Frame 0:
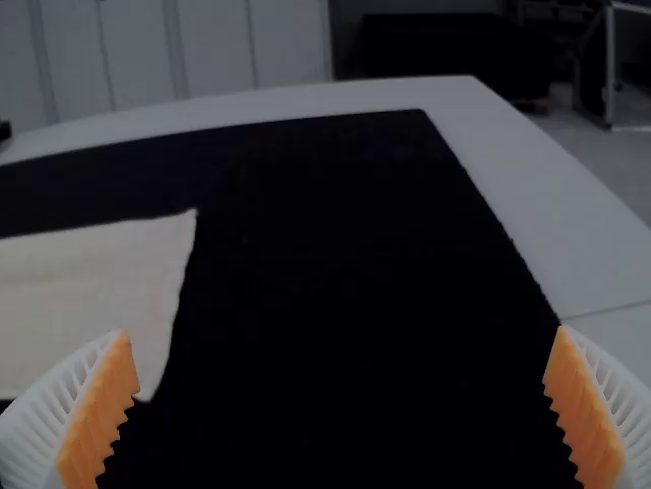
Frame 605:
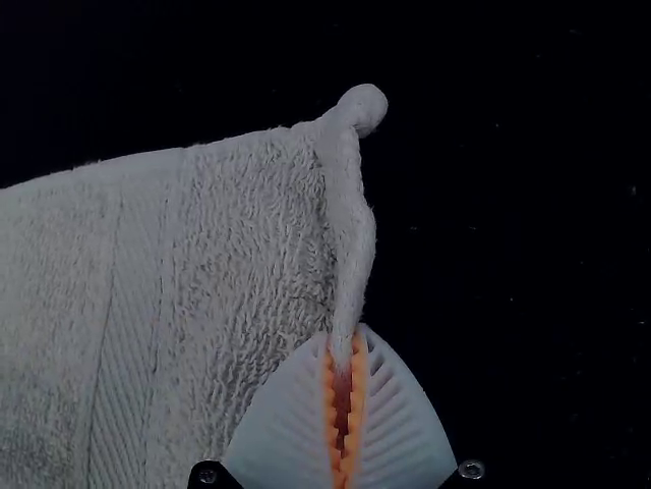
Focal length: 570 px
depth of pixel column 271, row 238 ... 0.129 metres
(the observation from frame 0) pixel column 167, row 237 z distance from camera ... 0.549 metres
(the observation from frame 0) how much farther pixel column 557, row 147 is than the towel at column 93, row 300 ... 0.275 metres
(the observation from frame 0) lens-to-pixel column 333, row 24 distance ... 3.627 metres
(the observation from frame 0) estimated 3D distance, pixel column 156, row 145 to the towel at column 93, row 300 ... 0.403 metres
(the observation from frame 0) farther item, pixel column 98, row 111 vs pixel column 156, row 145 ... pixel column 98, row 111
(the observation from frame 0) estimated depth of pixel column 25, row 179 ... 0.747 metres
